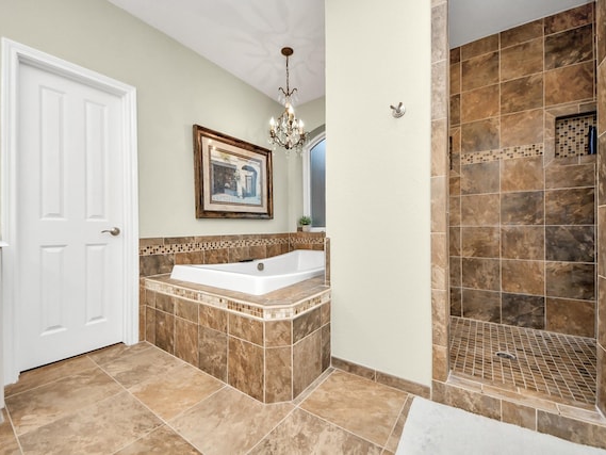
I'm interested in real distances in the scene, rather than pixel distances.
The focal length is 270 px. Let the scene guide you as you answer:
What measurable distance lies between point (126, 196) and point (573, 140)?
352 centimetres

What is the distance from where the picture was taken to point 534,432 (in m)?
1.17

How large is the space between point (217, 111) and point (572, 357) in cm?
344

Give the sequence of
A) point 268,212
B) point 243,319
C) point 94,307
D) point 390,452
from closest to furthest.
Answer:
point 390,452 → point 243,319 → point 94,307 → point 268,212

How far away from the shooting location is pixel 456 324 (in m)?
2.40

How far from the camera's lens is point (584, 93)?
6.75 feet

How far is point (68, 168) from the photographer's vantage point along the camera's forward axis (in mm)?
1831

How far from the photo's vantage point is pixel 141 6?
201 centimetres

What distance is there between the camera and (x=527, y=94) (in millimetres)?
2237

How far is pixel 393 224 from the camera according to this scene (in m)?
1.52

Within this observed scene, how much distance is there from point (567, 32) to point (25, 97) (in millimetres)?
3889

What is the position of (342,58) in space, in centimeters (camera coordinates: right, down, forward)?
(25, -107, 169)

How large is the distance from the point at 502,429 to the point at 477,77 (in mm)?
2695

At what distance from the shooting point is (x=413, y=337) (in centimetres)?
146

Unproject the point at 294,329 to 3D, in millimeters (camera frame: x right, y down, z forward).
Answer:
(-44, 538, 1410)

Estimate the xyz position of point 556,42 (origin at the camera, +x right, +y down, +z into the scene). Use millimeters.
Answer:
(2028, -1481, 2146)

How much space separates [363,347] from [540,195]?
1.96 metres

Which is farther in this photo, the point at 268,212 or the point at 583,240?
the point at 268,212

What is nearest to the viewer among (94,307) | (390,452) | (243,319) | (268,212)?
(390,452)

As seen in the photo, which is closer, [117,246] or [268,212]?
[117,246]

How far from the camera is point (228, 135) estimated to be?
9.18 feet

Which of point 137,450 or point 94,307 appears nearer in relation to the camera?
point 137,450

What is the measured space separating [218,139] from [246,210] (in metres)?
0.79
